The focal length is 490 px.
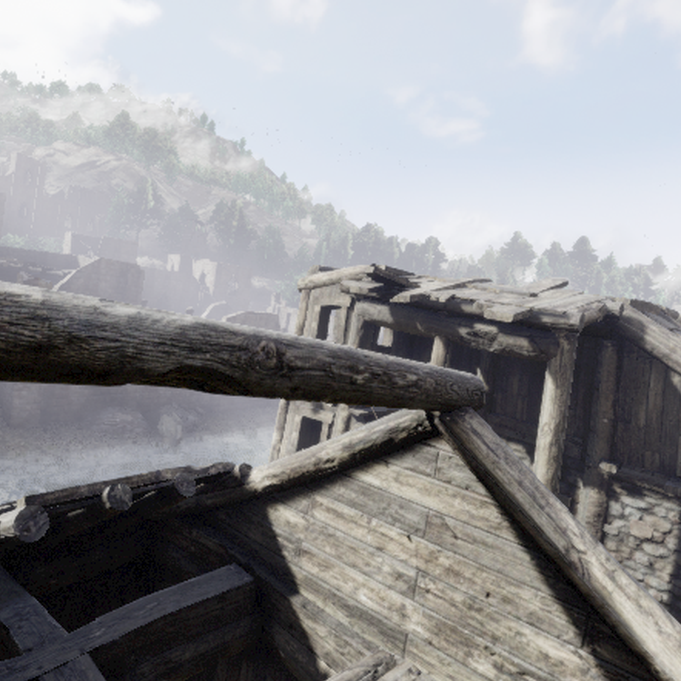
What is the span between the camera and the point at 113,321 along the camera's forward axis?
7.83 ft

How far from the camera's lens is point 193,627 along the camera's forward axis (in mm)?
5420

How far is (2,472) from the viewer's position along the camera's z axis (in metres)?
20.7

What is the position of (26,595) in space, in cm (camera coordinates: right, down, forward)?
(-319, 258, 518)

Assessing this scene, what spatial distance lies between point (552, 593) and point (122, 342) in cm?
409

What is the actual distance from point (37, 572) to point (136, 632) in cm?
255

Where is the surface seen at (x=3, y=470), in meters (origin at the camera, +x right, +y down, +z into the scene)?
(-14.06, 5.39, 20.83)

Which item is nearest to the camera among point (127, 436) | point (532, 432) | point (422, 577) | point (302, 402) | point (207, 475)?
point (422, 577)

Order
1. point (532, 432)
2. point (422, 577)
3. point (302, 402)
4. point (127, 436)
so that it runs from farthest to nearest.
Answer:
point (127, 436), point (302, 402), point (532, 432), point (422, 577)

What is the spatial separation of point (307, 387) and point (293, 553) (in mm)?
3526

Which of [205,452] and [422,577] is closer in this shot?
[422,577]

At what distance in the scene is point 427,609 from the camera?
5.04m

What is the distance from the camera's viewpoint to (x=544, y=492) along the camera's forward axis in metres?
4.55

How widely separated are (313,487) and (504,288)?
235 inches

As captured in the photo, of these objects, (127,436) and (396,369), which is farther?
(127,436)

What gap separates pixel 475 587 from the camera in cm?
480

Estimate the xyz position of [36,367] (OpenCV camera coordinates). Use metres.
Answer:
(-1.33, 0.11, 2.15)

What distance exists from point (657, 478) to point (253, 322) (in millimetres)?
27794

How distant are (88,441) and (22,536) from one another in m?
23.3

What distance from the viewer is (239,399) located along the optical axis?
34.4 m

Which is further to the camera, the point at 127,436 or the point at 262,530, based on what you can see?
the point at 127,436

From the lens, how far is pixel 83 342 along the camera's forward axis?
2259 mm

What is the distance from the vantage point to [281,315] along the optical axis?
54.5 meters
